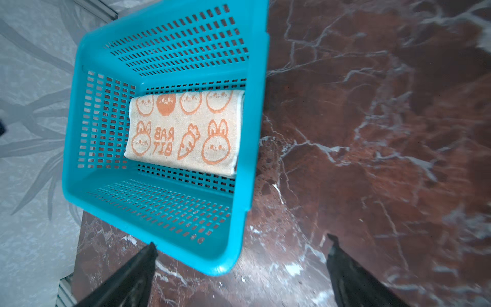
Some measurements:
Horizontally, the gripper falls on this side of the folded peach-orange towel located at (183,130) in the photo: right
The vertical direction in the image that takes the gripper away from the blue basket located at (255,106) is down.
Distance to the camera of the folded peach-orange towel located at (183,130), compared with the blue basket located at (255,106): farther.
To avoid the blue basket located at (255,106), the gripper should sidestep left.
